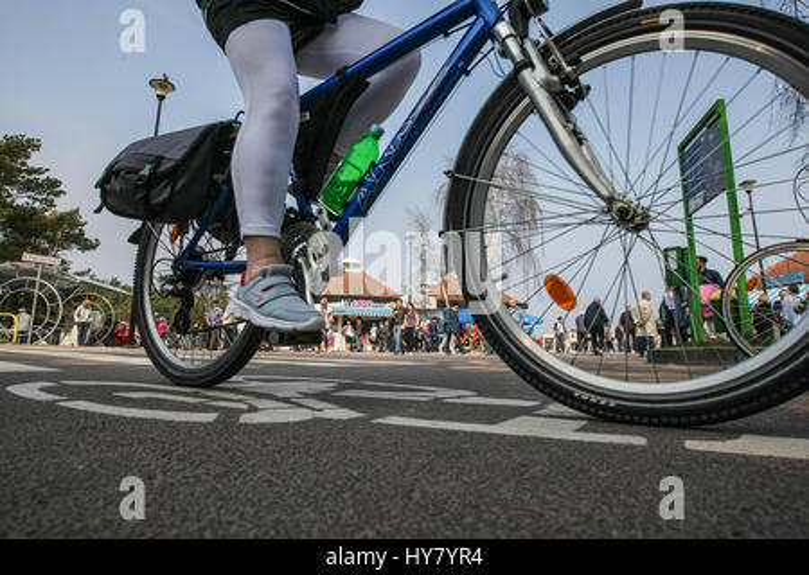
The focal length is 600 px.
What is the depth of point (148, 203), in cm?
142.5
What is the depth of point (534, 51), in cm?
115.1
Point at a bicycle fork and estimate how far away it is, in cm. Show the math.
Position in the image: (565, 126)
Edges: (498, 24), (633, 230)
Size in the image = √((633 − 498)² + (230 − 24)²) = 246 px
Actual size ≈ 47.1 cm
Distance from the camera = focal length × actual size ÷ size in the image = 600 × 47.1 ÷ 246 = 114.9 cm
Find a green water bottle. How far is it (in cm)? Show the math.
Position in the image: (351, 171)
Edges: (328, 209), (380, 126)
Size in the image = √((380 − 328)² + (209 − 126)²) = 98 px
Actual size ≈ 23.2 cm
Distance from the camera = focal length × actual size ÷ size in the image = 600 × 23.2 ÷ 98 = 142.0 cm
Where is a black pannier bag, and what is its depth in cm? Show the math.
Position in the image: (169, 175)
Edges: (99, 207), (232, 144)
Size in the image = √((232 − 99)² + (207 − 144)²) = 147 px
Actual size ≈ 35.4 cm
Distance from the camera = focal length × actual size ÷ size in the image = 600 × 35.4 ÷ 147 = 144.5 cm
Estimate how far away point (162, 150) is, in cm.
145.7
